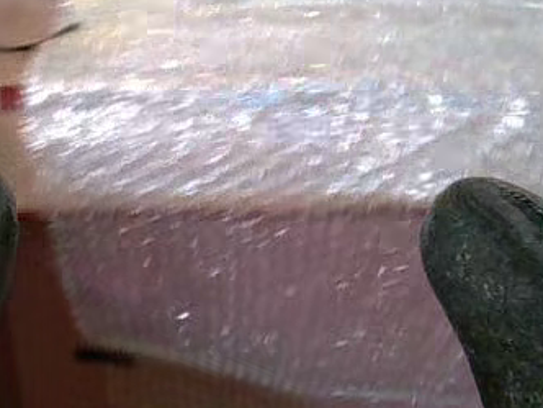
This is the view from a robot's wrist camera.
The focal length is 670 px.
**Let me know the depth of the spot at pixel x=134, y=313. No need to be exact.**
0.43m

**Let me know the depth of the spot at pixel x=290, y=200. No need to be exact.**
0.35m

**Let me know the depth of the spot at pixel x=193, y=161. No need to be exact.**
0.34m

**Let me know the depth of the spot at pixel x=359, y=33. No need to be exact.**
0.39m

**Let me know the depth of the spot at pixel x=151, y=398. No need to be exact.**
0.54m

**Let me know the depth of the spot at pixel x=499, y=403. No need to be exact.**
0.09m

